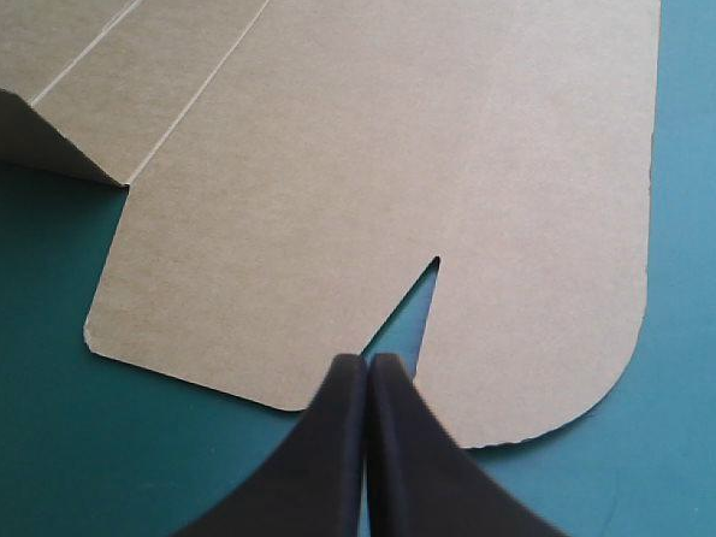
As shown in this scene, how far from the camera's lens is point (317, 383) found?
0.259 meters

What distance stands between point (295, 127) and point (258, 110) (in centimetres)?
2.7

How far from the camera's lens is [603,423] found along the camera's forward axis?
252mm

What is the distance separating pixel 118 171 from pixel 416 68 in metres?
0.195

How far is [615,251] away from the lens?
30.1cm

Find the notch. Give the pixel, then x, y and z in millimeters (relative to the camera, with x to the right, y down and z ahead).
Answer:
(424, 310), at (31, 20, 281)

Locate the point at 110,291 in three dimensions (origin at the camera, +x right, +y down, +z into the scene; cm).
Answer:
(-11.7, 1.1, 28.3)

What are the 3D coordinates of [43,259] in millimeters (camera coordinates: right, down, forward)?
(-156, -5, 298)

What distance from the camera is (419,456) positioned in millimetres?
83

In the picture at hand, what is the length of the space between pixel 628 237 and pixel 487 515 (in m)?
0.271

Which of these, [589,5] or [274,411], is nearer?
[274,411]

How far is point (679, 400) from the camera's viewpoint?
0.848ft

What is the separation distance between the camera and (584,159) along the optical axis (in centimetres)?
34.0

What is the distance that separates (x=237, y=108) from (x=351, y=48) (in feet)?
0.305

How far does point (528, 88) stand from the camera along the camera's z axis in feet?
1.228

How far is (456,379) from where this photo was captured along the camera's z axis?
260 mm

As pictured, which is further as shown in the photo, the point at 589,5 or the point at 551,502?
the point at 589,5

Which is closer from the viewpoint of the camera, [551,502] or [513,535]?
[513,535]
